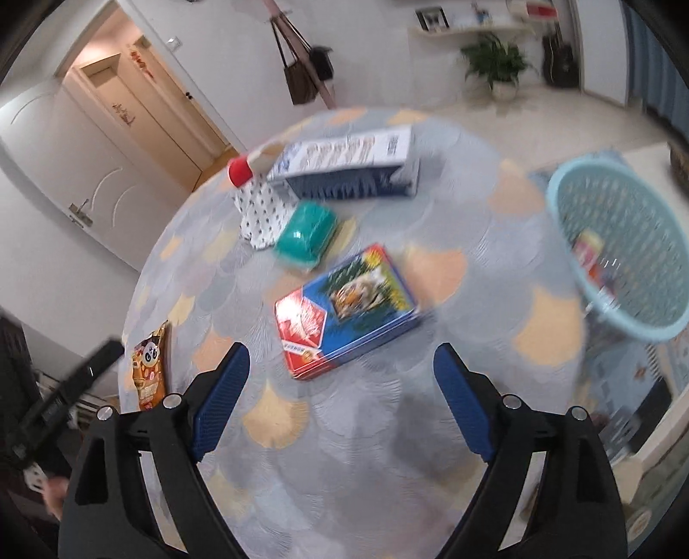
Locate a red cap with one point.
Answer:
(240, 172)

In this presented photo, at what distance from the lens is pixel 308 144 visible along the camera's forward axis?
0.242 meters

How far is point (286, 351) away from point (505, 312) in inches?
5.57

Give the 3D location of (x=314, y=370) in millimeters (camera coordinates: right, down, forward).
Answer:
(-19, 58, 161)

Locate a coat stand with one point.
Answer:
(288, 32)

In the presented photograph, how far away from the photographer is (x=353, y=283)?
17.1cm

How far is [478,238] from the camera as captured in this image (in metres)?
0.168

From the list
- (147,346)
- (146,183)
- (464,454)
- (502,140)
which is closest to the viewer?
(464,454)

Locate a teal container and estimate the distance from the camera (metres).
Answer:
(305, 234), 0.203 metres

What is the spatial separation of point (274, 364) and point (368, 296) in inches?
3.57

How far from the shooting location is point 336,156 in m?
0.213

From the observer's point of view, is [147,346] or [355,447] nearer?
[355,447]

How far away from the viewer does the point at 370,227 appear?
0.210 m

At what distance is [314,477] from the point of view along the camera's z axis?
0.136 metres

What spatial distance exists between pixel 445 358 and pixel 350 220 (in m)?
0.151

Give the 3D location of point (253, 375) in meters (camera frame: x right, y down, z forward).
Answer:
(-0.071, 0.076, 0.191)

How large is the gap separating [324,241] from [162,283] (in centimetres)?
27.9

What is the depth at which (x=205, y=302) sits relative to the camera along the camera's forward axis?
0.258 m

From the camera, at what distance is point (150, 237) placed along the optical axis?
1460mm

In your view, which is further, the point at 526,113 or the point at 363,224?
the point at 526,113

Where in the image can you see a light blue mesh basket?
(619, 246)

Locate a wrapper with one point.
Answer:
(588, 251)
